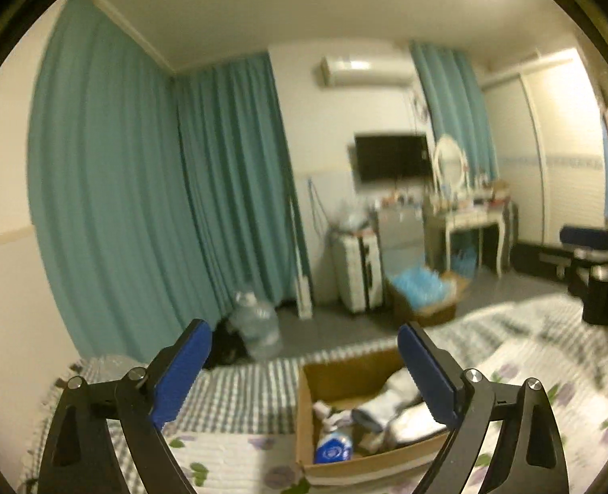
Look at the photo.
Question: Taking 3.2 metres as the threshold, is the point at <471, 161> beyond it from the camera?
Answer: no

Question: Which object, the point at <163, 211> or the point at <193, 329>, has more distance to the camera?
Answer: point at <163, 211>

Question: the depth at the point at <480, 268>? Use meters.
Answer: 2.08

Question: How far away from the viewer does the point at <392, 135> sit? Use meters.
Answer: 1.87

Question: Using depth, how far is the point at <163, 211> from the point at <392, 135>? Use meters.
Answer: 1.87

